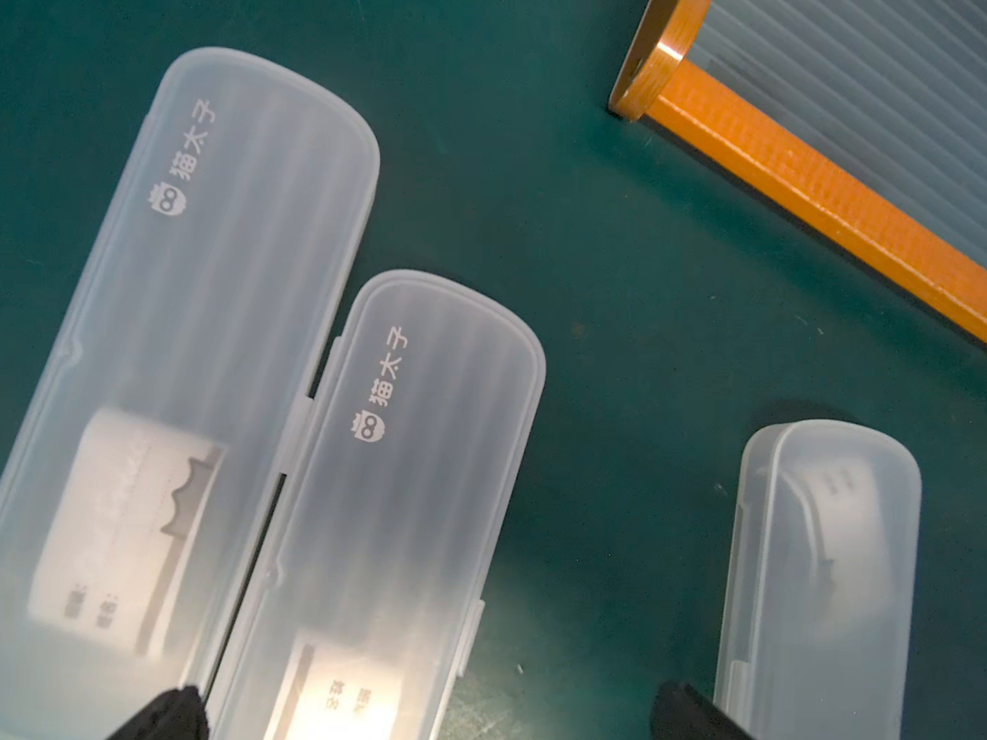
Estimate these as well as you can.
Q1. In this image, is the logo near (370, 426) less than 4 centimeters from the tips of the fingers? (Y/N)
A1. N

